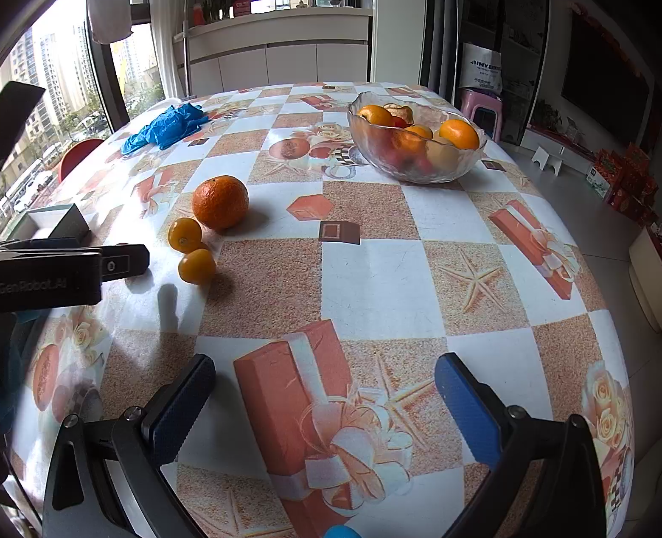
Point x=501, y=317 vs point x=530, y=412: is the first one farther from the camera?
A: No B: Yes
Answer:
B
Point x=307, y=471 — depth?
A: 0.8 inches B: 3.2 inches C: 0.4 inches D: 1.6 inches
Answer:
B
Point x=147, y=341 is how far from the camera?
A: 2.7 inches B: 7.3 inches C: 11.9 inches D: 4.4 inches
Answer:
D
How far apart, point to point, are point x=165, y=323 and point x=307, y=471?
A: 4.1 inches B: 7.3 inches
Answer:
A
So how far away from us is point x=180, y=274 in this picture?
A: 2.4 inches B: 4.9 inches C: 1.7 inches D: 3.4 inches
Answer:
B
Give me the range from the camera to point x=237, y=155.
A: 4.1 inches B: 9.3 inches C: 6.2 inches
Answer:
B
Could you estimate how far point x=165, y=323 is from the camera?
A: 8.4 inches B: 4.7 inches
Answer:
B
